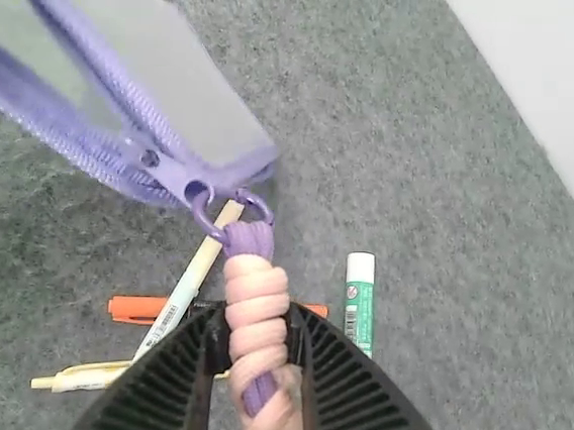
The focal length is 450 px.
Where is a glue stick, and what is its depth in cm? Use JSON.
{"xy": [360, 262], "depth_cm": 32.3}
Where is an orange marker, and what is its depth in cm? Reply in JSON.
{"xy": [139, 310], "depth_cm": 26.5}
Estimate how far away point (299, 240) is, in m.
0.326
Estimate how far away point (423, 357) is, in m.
0.345
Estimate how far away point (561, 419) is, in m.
0.384
